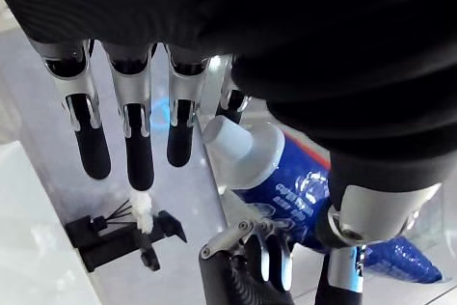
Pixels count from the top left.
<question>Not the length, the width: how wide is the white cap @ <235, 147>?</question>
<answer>Approx. 2.6 cm</answer>
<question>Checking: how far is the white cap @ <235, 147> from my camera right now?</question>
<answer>Approx. 15.2 cm</answer>
